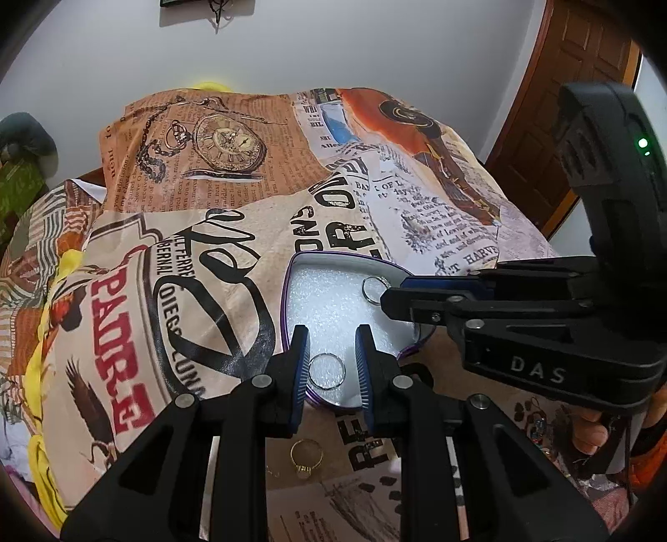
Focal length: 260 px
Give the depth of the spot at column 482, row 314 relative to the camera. The depth is 8.7 cm.
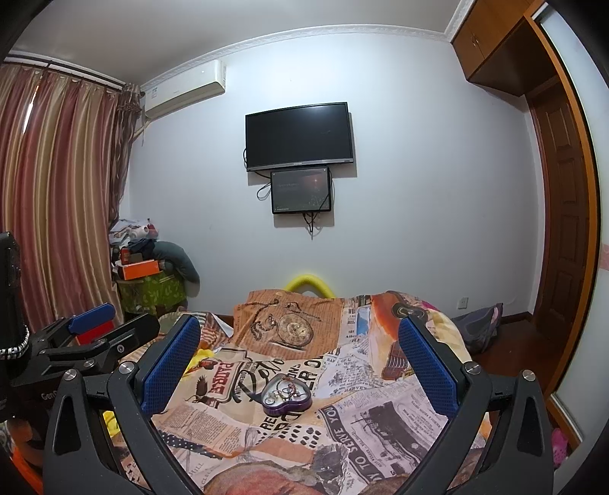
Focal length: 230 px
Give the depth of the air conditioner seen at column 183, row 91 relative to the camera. The depth is 147.3 cm.
